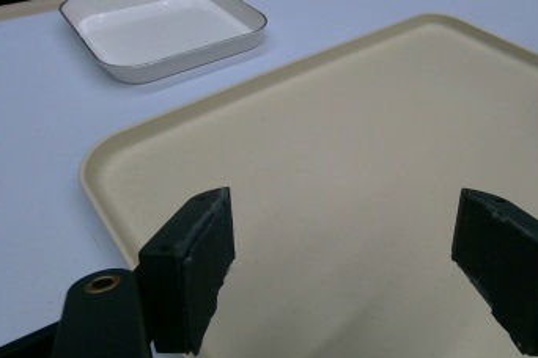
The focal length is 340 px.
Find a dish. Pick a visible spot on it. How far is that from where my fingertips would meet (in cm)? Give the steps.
Where the fingertips would meet: pixel (343, 211), depth ≈ 11.4 cm
Dish: pixel (162, 36), depth ≈ 34.0 cm
Ahead = object depth - fingertip depth = 34.0 - 11.4 = 22.6 cm
Right of the fingertips ≈ -16.2 cm
Down from the fingertips ≈ -16.0 cm
Straight-line distance = √(ahead² + right² + down²) = √(22.6² + (-16.2)² + (-16.0)²) = 32.1 cm
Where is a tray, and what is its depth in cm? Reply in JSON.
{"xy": [359, 157], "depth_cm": 23.9}
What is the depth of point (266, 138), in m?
0.245
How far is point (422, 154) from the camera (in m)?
0.245
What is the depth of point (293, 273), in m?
0.180
